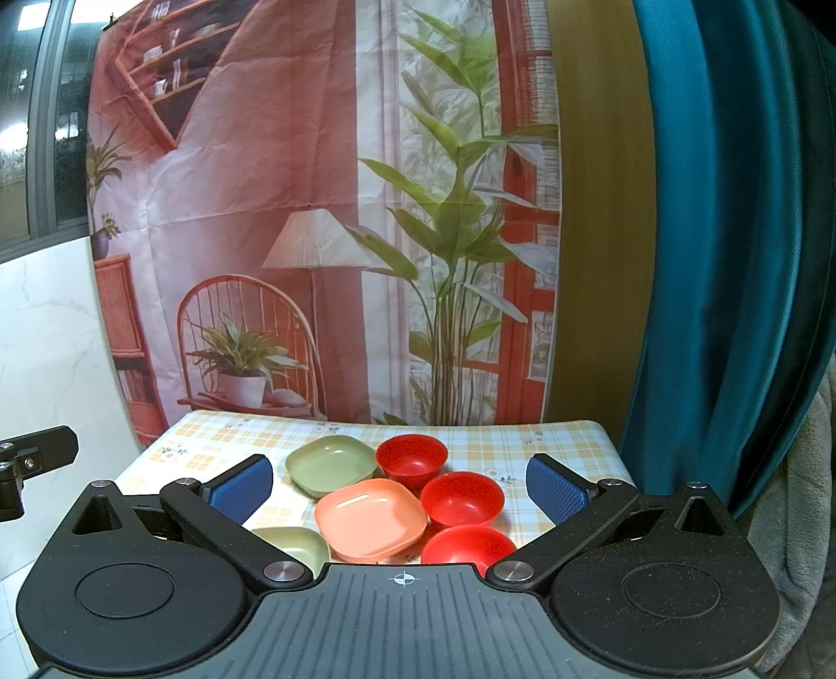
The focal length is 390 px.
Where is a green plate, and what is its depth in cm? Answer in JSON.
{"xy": [326, 465], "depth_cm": 66.2}
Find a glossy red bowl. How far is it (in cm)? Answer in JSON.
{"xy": [480, 545], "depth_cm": 44.6}
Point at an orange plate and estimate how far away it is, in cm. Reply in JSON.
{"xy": [370, 519], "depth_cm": 53.6}
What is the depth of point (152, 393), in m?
0.999
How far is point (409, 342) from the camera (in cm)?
80.2
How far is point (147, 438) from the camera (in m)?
1.087
